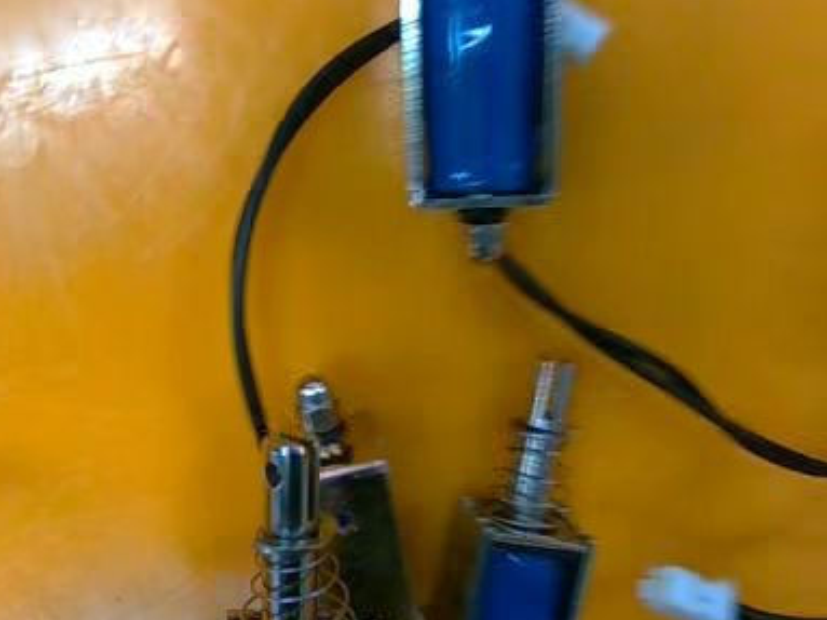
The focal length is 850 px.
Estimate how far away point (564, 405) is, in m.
0.112
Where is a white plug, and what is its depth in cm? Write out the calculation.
Pixel: (670, 592)
Edges: (638, 585), (737, 615)
Span in pixels = √((737 - 638)² + (615 - 585)²) = 103 px
Real span ≈ 1.2 cm
Depth = focal length · real span / span in pixels = 850 · 1.2 / 103 = 9.9 cm
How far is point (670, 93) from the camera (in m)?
0.104
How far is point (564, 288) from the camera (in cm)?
11.1
